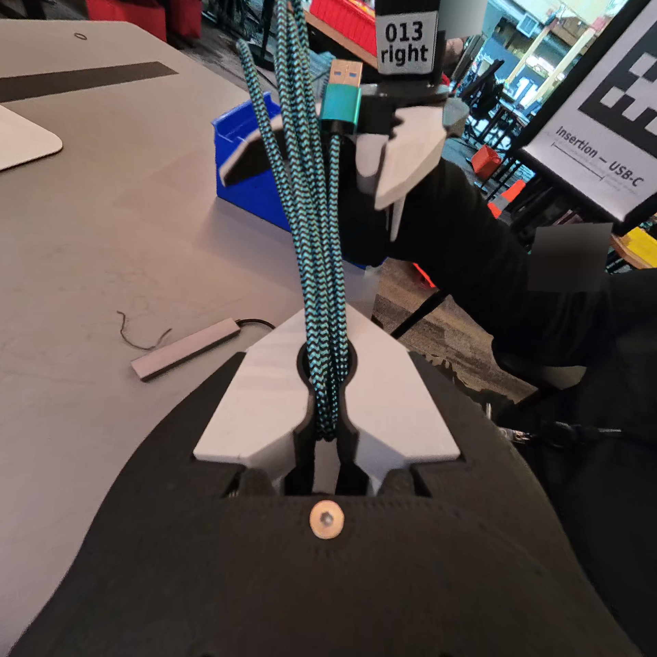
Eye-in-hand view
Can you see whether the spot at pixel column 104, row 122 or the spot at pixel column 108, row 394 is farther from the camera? the spot at pixel column 104, row 122
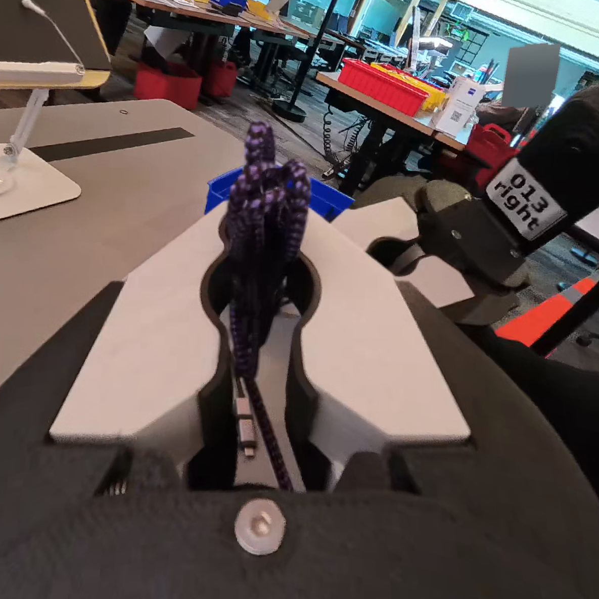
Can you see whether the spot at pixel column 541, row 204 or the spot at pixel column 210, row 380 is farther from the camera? the spot at pixel column 541, row 204
